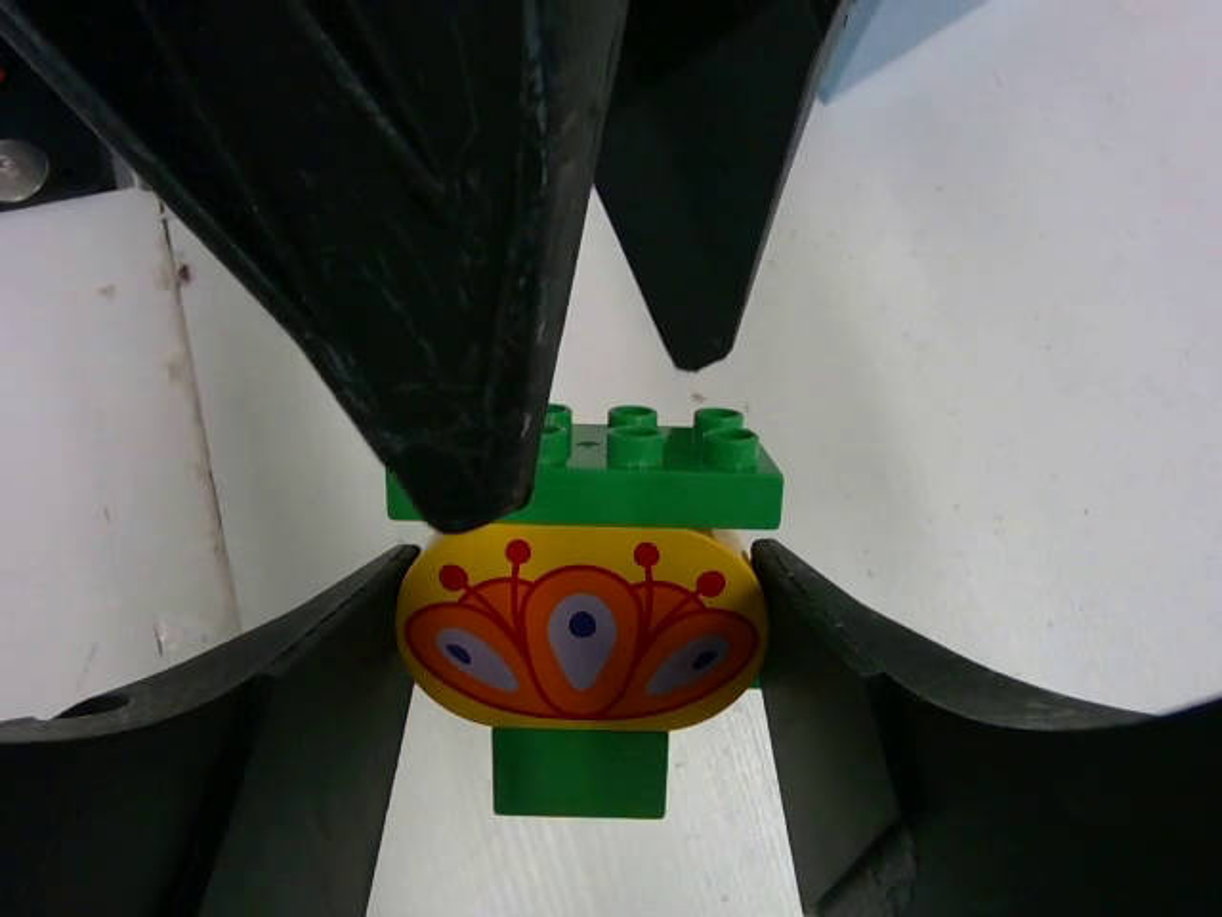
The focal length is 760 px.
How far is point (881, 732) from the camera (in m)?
0.07
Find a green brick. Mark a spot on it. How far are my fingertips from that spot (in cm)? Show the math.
Where the fingertips would meet: pixel (588, 561), depth ~ 14.9 cm
Green brick: pixel (548, 772), depth ~ 13.6 cm
Ahead = object depth - fingertip depth = 13.6 - 14.9 = -1.3 cm
Right of the fingertips ~ -0.7 cm
Down from the fingertips ~ 3.6 cm
Total distance = sqrt(ahead**2 + right**2 + down**2) = sqrt((-1.3)**2 + (-0.7)**2 + 3.6**2) = 3.9 cm
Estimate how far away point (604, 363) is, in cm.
33.5
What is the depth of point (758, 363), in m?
0.34
